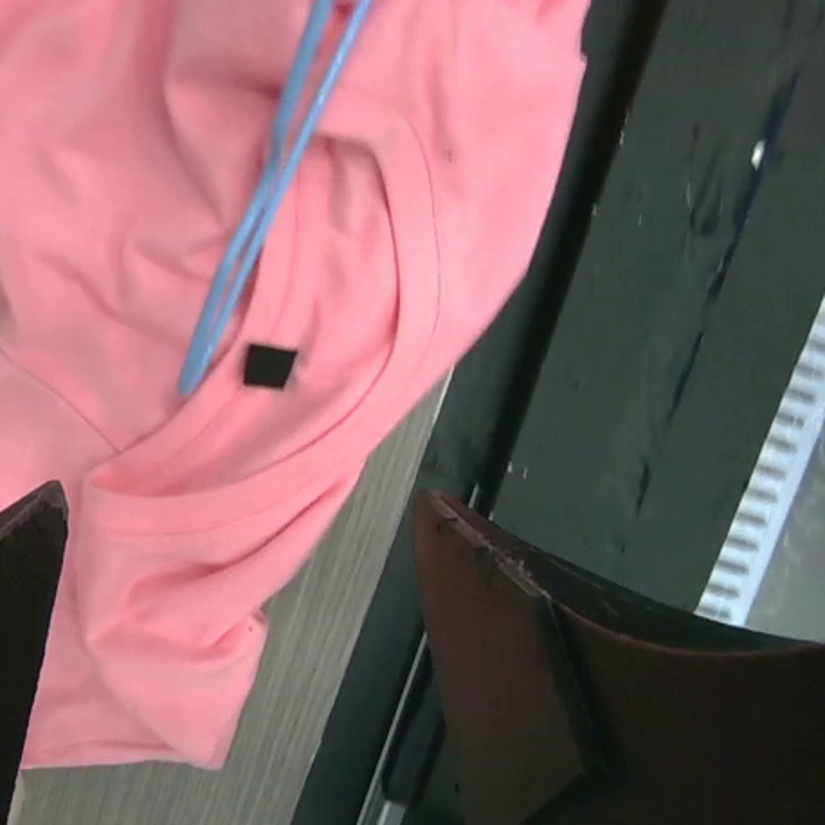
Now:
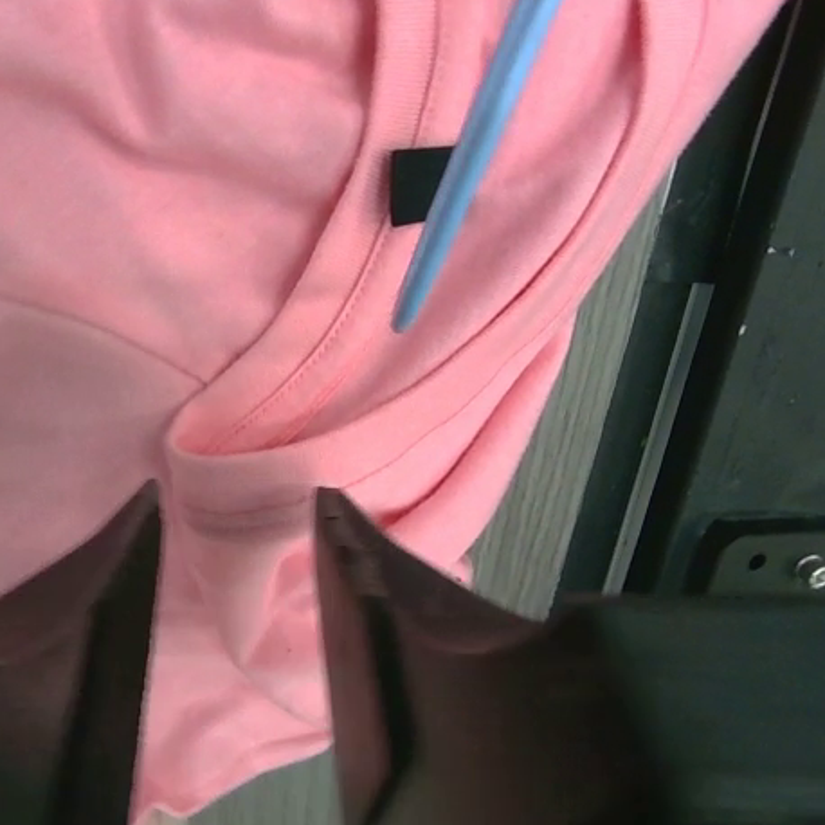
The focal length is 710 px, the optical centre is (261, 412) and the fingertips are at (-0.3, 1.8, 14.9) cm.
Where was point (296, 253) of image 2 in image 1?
[187, 388]
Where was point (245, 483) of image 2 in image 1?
[121, 512]
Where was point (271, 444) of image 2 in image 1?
[145, 494]
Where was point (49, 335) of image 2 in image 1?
[35, 396]
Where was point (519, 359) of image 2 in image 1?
[314, 485]
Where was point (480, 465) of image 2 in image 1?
[277, 550]
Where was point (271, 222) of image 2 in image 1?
[176, 368]
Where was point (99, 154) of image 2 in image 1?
[90, 308]
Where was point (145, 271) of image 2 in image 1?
[98, 376]
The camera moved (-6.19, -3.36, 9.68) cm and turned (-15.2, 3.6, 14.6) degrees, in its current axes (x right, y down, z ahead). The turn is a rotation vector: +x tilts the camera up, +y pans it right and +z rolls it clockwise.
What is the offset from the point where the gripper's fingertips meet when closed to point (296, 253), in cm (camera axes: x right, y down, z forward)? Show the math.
In image 1: (187, 388)
Lens distortion: small
Corrected for the turn = (187, 388) rotated by (15.2, -3.6, -14.6) degrees = (109, 221)
Disparity in x = 109 − 296 = -187 px
Pixels from centre = 109 − 261 = -152 px
Depth = (focal length × move right − pixels from centre × move ahead) / disparity = (710 × (-6.19) − (-152) × 9.68) / (-187) = (-4394.9 − (-1471.36)) / (-187) = -2923.54 / (-187) = 15.6 cm
Right of the camera = (x − centre x) × depth / focal length = (296 − 261) × 15.6 / 710 = 0.8 cm
Down from the camera = (y − centre y) × depth / focal length = (253 − 412) × 15.6 / 710 = -3.5 cm
Offset = (right, down, depth) − fingertips = (0.8, -3.5, 15.6) − (-0.3, 1.8, 14.9) = (1.1, -5.3, 0.7) cm
Between the fingers? no
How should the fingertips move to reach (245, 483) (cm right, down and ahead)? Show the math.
In image 1: (121, 512)
Lens distortion: small
Corrected for the turn = (121, 512) rotated by (15.2, -3.6, -14.6) degrees = (82, 363)
Disparity in x = 82 − 245 = -163 px
Pixels from centre = 82 − 261 = -179 px
Depth = (focal length × move right − pixels from centre × move ahead) / disparity = (710 × (-6.19) − (-179) × 9.68) / (-163) = (-4394.9 − (-1732.72)) / (-163) = -2662.18 / (-163) = 16.3 cm
Right of the camera = (x − centre x) × depth / focal length = (245 − 261) × 16.3 / 710 = -0.4 cm
Down from the camera = (y − centre y) × depth / focal length = (483 − 412) × 16.3 / 710 = 1.6 cm
Offset = (right, down, depth) − fingertips = (-0.4, 1.6, 16.3) − (-0.3, 1.8, 14.9) = (-0.1, -0.2, 1.4) cm
Between the fingers? maybe
